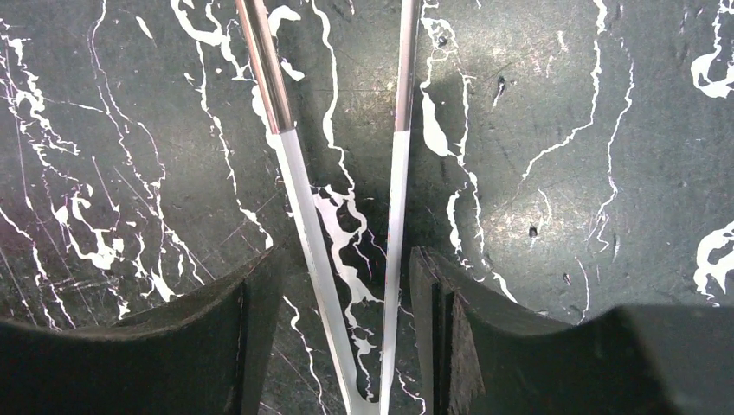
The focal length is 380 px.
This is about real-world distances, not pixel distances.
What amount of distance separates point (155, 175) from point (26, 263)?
4.02 inches

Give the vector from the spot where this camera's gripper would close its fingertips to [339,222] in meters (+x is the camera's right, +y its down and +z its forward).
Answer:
(-0.004, -0.012, 0.022)

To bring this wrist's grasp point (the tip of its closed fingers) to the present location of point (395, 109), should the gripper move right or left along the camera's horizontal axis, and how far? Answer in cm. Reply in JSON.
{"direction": "right", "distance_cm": 2.0}

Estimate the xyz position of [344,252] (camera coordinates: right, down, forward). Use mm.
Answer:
(-10, 19, 174)

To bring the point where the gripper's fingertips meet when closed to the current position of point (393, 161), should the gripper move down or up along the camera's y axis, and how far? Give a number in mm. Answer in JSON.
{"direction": "up", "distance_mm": 38}

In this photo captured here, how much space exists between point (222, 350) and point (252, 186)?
0.105 m

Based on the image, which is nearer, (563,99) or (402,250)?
(563,99)

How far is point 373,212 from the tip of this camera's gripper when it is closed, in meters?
0.027

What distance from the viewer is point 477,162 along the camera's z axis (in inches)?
6.08

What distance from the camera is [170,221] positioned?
185 millimetres

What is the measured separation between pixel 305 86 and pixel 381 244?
2.98 inches

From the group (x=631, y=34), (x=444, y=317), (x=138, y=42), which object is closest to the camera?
(x=444, y=317)

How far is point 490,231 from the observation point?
16.1 cm

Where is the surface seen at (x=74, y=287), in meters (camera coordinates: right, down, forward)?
(-0.162, 0.042, 0.205)

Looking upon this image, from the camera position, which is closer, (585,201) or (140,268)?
(585,201)

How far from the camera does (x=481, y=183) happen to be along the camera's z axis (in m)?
0.157

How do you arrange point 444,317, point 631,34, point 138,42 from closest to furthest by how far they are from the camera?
point 444,317 < point 631,34 < point 138,42

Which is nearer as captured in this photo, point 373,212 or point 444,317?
point 444,317

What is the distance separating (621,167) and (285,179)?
139mm

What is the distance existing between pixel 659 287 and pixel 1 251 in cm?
33.0

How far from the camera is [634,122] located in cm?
14.2

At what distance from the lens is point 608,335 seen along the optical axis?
36 millimetres

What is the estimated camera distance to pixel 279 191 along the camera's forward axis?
17.1 centimetres

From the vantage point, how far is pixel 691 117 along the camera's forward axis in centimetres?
13.8

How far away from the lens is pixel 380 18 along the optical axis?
0.480 ft

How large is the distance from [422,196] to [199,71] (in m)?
0.112

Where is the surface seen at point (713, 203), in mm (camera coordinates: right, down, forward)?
(135, -3, 145)
